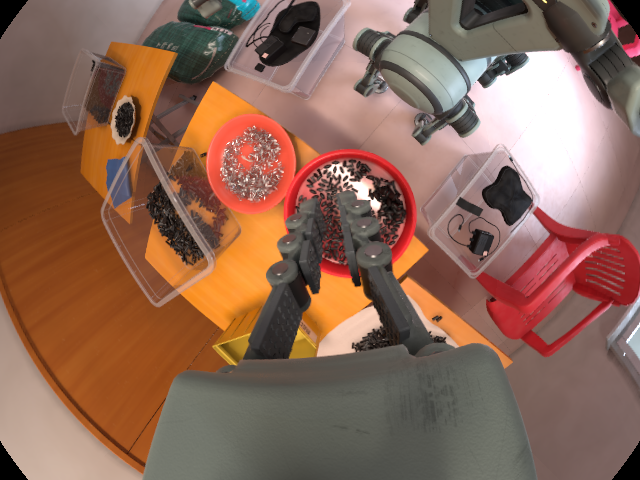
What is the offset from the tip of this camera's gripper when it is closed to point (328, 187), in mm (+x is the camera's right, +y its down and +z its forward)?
(9, -87, 275)

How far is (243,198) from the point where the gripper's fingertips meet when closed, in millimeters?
368

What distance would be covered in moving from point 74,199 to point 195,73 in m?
0.919

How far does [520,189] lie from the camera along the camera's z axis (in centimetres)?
59.2

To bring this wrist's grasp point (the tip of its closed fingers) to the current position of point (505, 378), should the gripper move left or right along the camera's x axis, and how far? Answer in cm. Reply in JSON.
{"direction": "right", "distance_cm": 2.8}

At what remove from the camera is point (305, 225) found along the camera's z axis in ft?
0.421

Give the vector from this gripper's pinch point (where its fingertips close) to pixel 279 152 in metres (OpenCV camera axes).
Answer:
(-0.087, -0.159, 0.271)

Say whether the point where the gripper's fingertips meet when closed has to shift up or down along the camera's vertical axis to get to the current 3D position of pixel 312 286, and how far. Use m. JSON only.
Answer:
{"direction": "down", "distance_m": 0.035}

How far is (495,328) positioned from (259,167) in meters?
1.820

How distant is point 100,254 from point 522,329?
2.023 meters

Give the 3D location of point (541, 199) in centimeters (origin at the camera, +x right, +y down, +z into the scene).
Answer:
(132.1, -24.1, 88.4)

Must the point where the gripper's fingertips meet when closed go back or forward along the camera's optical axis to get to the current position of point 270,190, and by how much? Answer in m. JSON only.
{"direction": "forward", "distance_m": 0.302}

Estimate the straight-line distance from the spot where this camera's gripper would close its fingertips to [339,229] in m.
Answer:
0.301

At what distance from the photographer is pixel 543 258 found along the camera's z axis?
0.635 metres

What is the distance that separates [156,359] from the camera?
0.586 m

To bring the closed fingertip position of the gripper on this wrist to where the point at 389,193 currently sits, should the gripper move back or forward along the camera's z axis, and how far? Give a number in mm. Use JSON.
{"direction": "forward", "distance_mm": 244}

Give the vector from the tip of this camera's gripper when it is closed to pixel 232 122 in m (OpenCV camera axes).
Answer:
(-0.182, -0.222, 0.242)

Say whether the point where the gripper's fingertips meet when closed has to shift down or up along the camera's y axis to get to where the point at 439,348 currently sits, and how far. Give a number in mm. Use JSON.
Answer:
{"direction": "down", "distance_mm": 41}

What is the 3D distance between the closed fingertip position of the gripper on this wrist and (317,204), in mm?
17

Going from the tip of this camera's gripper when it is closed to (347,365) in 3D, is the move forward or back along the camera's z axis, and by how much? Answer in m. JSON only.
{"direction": "back", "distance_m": 0.104}
